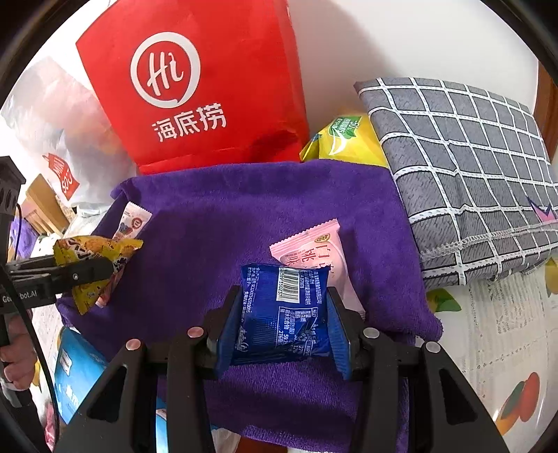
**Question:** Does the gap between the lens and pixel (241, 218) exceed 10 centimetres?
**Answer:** yes

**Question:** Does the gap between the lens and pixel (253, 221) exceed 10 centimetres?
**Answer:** yes

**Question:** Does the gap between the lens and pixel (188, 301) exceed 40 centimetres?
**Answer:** no

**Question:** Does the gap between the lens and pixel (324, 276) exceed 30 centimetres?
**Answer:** no

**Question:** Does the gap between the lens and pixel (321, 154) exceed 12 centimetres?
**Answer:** yes

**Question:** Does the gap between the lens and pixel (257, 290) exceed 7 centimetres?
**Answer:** yes

